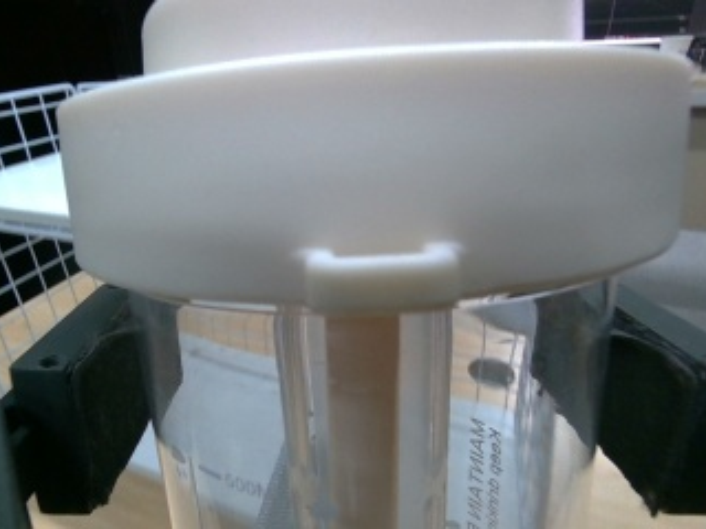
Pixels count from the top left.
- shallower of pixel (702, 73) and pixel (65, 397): Pixel (65, 397).
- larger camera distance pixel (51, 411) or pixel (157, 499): Pixel (157, 499).
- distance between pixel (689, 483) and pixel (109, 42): 1.555 m.
